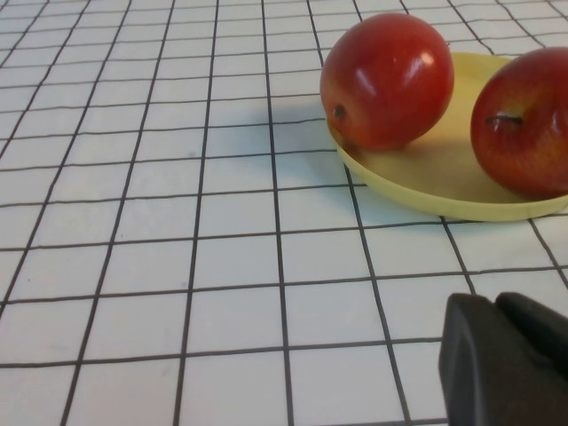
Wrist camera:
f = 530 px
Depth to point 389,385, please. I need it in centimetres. 23.5 cm.
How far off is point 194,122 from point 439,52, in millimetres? 182 mm.
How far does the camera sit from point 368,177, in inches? 12.5 in.
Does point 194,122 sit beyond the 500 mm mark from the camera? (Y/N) N.
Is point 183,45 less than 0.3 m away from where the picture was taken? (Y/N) N.
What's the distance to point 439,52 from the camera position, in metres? 0.315 m.
